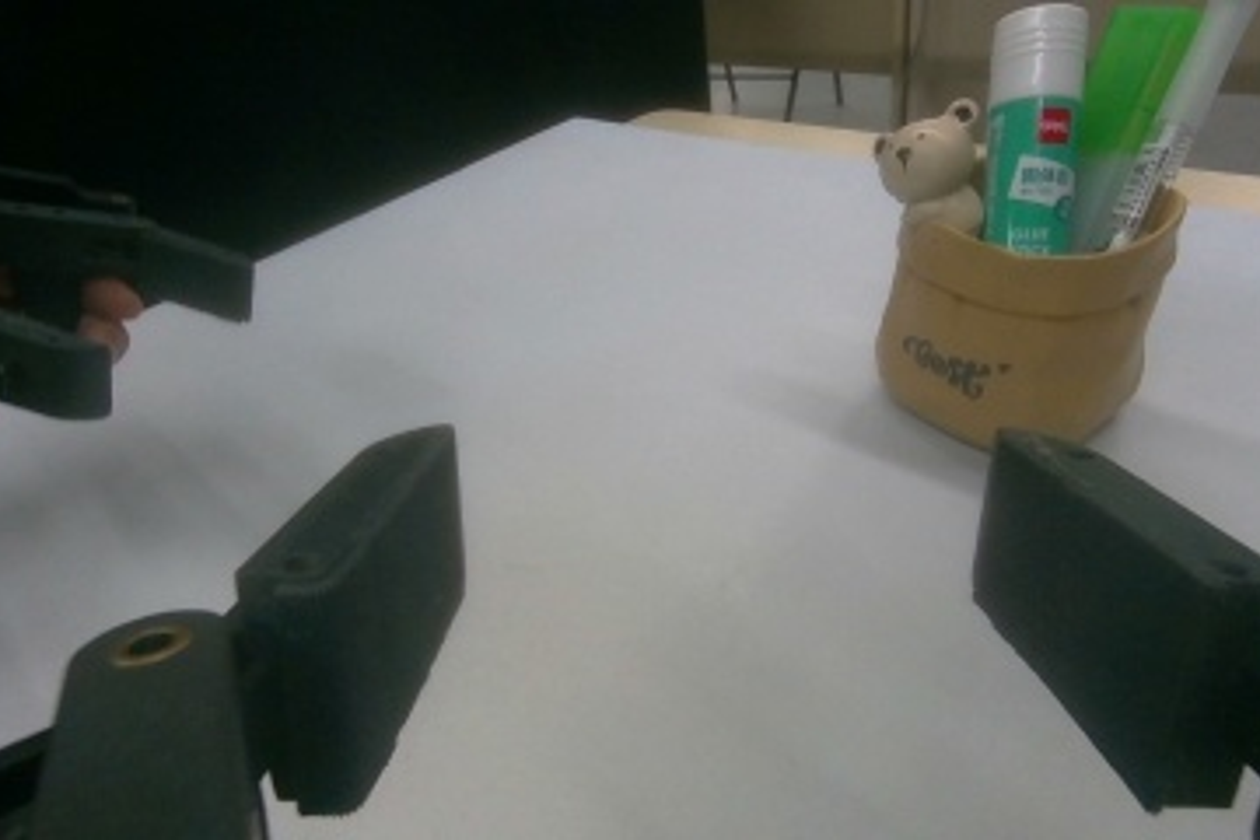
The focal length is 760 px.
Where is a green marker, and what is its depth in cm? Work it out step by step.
Pixel: (1118, 71)
Edges: (1084, 108), (1145, 133)
Size in pixels = √((1145 - 1084)² + (133 - 108)²) = 66 px
True size ≈ 1.9 cm
Depth = focal length · true size / size in pixels = 760 · 1.9 / 66 = 21.9 cm
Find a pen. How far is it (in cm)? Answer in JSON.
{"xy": [1167, 145], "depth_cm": 21.4}
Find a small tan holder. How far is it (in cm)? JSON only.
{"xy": [1013, 330], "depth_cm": 22.4}
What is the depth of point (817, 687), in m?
0.202
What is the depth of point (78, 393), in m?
0.201
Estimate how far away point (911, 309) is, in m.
0.251
